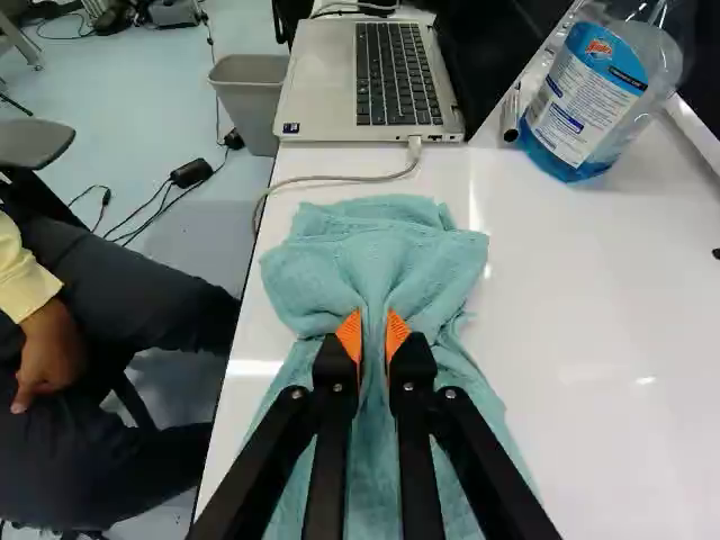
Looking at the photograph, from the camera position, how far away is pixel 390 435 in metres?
0.163

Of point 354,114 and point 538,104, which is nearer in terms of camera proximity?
point 538,104

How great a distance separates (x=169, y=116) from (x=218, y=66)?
2.302 feet

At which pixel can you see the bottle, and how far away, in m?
[586,95], 0.233 m

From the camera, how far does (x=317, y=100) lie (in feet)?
1.094

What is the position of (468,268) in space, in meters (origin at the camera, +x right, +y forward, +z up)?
(0.081, 0.222, 0.010)

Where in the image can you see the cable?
(338, 179)

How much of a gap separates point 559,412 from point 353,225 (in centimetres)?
21.7

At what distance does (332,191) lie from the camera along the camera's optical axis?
0.276 m

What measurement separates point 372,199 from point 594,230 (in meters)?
0.220

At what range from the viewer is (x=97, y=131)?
1.559 meters

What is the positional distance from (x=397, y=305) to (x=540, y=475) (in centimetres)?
13.9

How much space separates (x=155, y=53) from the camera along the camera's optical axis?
6.562ft

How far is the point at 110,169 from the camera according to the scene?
1.406m

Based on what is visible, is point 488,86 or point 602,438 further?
point 488,86

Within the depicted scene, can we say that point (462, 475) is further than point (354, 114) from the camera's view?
No

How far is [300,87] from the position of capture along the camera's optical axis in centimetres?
34.5

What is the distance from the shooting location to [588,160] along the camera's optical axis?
26.1 centimetres

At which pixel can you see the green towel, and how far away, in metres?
(371,242), 0.227 metres

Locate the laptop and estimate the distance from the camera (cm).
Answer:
[367,78], 36.0 cm

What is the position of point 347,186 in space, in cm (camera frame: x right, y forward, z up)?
(-2.5, 28.0, 9.9)
